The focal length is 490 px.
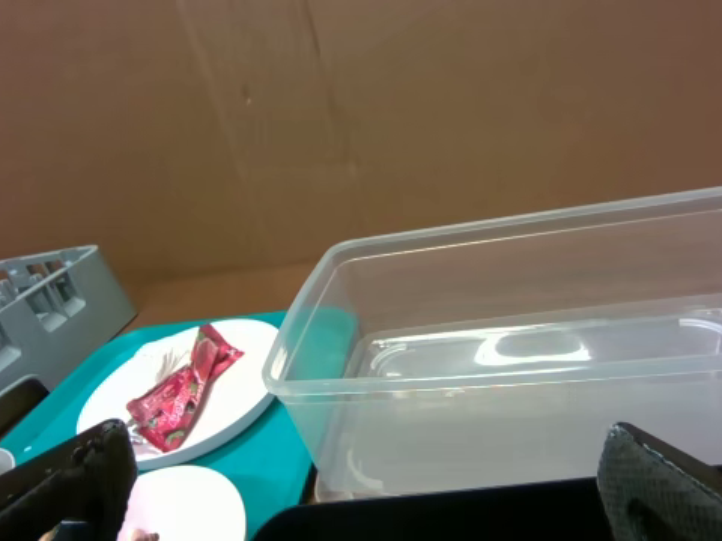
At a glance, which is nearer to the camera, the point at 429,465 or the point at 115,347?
the point at 429,465

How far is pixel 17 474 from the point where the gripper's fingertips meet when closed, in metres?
0.056

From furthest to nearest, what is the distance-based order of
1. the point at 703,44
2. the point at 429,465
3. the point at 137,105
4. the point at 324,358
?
the point at 137,105, the point at 703,44, the point at 324,358, the point at 429,465

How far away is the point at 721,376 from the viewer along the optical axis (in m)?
0.212

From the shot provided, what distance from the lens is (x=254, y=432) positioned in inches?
15.30

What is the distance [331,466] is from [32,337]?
387 millimetres

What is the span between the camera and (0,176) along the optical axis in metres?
0.714

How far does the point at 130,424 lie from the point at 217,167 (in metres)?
0.355

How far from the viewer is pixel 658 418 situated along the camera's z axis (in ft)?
0.781

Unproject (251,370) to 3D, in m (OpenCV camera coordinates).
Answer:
(-0.099, 0.091, 0.444)

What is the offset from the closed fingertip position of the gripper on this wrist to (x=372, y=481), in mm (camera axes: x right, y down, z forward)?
(7, 98, 211)

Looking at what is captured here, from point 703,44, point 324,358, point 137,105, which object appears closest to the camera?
point 324,358

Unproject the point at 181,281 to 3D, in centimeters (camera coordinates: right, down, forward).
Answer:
(-26.8, 1.7, 73.1)

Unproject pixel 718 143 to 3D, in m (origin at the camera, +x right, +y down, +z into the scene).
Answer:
(0.386, -0.137, 0.518)

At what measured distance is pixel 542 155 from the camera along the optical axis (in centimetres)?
55.8

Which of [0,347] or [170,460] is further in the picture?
[0,347]

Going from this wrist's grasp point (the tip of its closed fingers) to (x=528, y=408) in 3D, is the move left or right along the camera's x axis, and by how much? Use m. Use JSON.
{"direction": "right", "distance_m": 0.083}

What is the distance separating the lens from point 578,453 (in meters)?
0.263

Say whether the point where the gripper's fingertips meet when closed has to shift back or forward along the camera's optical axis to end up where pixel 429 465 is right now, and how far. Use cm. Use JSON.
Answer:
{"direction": "forward", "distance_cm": 19.1}

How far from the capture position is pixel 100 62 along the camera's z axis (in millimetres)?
598

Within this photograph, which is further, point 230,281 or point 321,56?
point 230,281

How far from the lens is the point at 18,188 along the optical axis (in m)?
0.717

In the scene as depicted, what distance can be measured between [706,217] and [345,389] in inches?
11.52

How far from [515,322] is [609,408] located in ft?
0.611

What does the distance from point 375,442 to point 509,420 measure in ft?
0.253

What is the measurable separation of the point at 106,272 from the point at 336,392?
0.475 metres

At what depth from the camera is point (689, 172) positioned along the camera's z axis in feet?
1.763
